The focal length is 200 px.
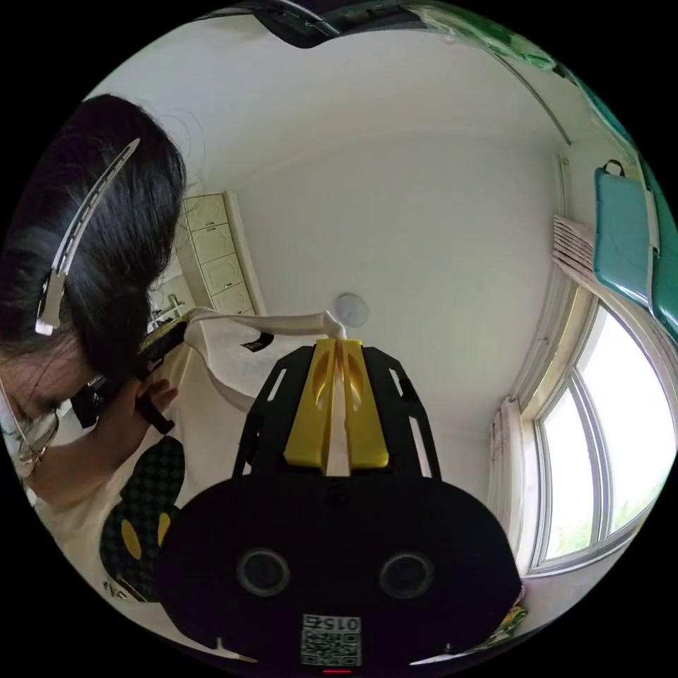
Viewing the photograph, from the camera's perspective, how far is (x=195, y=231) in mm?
2756

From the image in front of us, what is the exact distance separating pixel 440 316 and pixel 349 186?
7.118ft

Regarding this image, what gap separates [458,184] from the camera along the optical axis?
1.57 metres

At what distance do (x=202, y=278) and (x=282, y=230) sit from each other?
5.731 feet

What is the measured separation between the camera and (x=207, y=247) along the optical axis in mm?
3052

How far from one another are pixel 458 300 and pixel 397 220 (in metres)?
1.30

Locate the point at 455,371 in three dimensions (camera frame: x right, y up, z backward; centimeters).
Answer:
(196.0, -41.4, -292.1)

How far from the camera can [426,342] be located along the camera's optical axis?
9.658ft

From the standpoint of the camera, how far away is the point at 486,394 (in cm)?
278.4

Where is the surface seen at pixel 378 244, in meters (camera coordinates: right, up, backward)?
(0.570, 1.357, -2.473)

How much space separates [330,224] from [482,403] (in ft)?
12.72

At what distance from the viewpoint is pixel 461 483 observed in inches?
106.57

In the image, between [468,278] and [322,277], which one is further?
[322,277]

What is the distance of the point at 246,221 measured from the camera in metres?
3.23

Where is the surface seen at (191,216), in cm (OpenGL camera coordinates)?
(-261.2, 232.4, -260.2)

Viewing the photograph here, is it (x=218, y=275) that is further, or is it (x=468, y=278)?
(x=218, y=275)

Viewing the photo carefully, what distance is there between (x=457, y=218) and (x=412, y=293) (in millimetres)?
1162

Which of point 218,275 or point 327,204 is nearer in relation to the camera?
point 327,204

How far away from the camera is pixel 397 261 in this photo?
97.52 inches

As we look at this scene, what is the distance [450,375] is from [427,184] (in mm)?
2812

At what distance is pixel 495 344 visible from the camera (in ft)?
7.62
